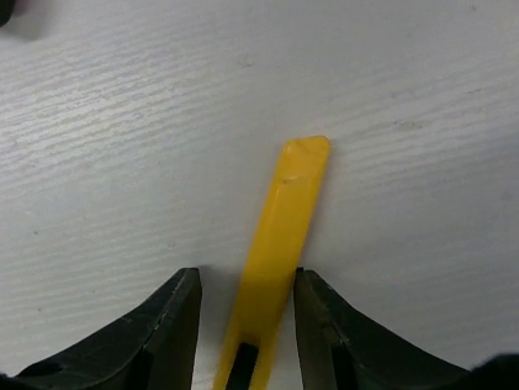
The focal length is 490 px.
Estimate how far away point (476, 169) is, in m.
0.14
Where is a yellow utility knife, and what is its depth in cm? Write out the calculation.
Pixel: (268, 253)
Edges: (239, 286), (288, 299)
Size in pixels = √((288 − 239)² + (299 − 286)²) = 51 px
Physical size ≈ 1.5 cm
Depth = focal length × physical size / size in pixels = 490 × 1.5 / 51 = 14.4 cm
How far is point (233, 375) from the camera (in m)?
0.14
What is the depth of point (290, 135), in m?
0.15
